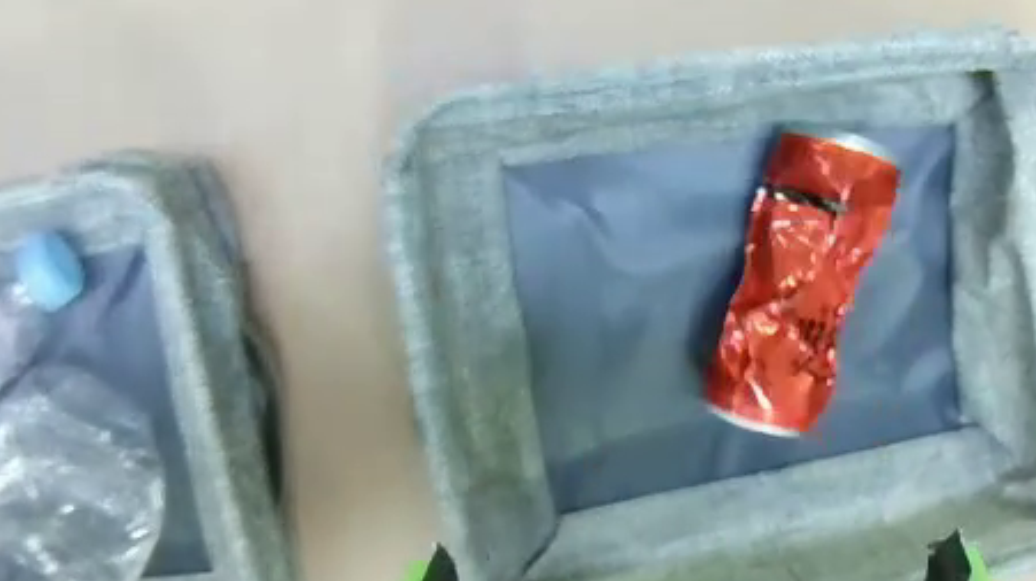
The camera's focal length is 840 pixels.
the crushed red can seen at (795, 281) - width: 4.8 centimetres
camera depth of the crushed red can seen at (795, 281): 33.3 centimetres
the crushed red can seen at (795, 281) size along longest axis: 12.3 centimetres
